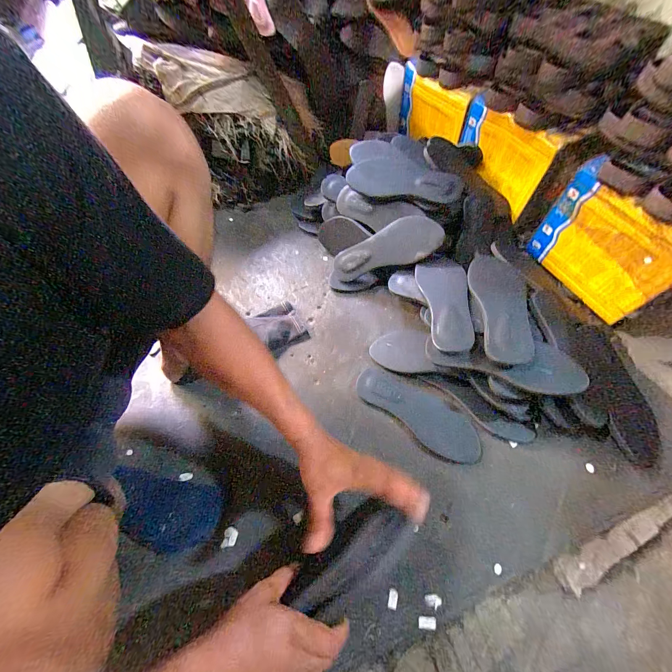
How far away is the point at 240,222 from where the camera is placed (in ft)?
2.751

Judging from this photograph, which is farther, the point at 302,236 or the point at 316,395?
the point at 302,236

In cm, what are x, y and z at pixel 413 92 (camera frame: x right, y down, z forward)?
(21.4, -67.5, 78.5)

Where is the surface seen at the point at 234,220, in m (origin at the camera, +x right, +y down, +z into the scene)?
(-0.298, -0.341, 0.835)

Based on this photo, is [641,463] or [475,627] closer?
[475,627]

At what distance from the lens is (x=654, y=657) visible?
1.252 ft

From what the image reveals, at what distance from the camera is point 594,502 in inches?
18.25

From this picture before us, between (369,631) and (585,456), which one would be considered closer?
(369,631)

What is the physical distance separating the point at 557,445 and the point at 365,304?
0.453 meters

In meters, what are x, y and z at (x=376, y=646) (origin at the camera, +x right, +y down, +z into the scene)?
(0.055, 0.426, 0.389)

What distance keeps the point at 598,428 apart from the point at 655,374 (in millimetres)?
208

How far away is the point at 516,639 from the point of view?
396 mm

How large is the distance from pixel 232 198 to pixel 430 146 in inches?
21.80

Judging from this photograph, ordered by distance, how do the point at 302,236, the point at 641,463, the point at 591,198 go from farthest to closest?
the point at 302,236
the point at 591,198
the point at 641,463

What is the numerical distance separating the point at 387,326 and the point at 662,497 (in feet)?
1.727

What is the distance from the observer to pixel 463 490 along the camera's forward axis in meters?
0.481

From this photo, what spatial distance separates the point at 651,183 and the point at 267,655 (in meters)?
0.836

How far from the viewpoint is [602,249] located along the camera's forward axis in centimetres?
55.4

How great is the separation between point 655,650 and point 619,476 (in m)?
0.217

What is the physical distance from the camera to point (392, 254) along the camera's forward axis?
63.2 centimetres

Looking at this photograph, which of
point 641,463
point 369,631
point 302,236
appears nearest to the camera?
point 369,631

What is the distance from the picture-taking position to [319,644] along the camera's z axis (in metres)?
0.295

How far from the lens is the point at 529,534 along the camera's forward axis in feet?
1.488
